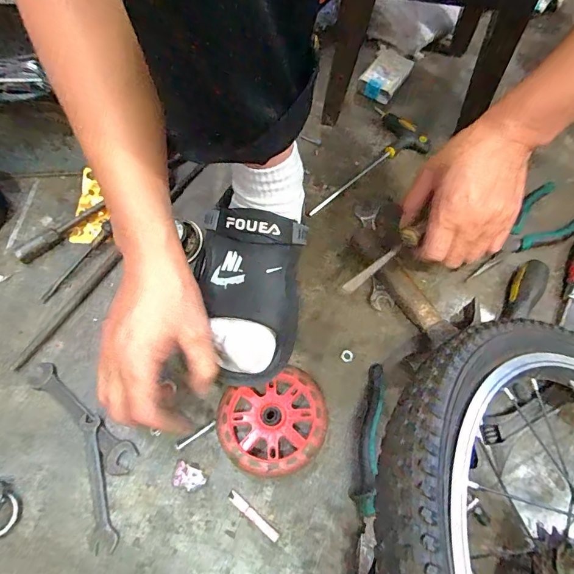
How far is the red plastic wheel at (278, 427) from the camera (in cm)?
38.1
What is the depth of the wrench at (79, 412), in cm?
38.8
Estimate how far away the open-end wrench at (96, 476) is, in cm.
36.1
